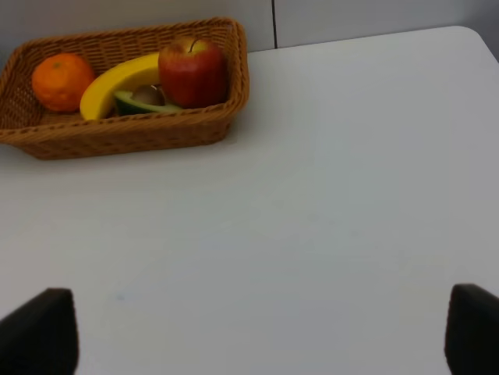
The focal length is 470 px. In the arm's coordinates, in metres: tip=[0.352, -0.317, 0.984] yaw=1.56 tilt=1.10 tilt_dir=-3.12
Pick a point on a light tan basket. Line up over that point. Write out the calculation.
Light tan basket: at (133, 137)
Where the gripper would land: below the picture
Offset right in the picture ≈ -0.146 m
Offset up in the picture ≈ 0.323 m
Picture right, in the arm's axes = (cos(yaw), sin(yaw)) = (cos(1.56), sin(1.56)) = (0.011, 1.000)
Picture up, in the arm's axes = (-sin(yaw), cos(yaw)) = (-1.000, 0.011)
Move = offset right × picture right + offset up × picture up = -0.146 × (0.011, 1.000) + 0.323 × (-1.000, 0.011) = (-0.325, -0.142) m
New position = tip + move = (0.352, -0.317) + (-0.325, -0.142) = (0.027, -0.459) m
Length of the move = √((-0.325)² + (-0.142)²) = 0.355 m
Lined up before moving (within 0.02 m)? 0.355 ≥ 0.02, so no
